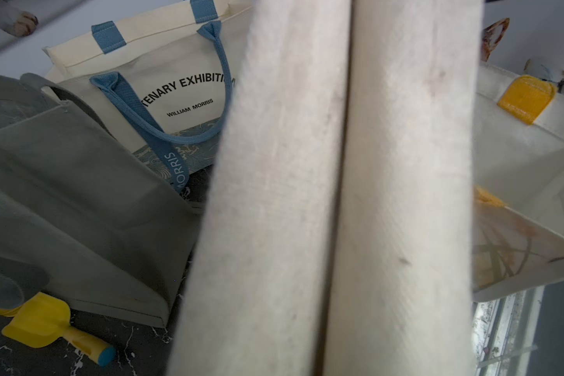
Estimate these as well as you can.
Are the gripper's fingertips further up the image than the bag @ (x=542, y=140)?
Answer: no
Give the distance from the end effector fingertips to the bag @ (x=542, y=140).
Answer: 0.323 metres
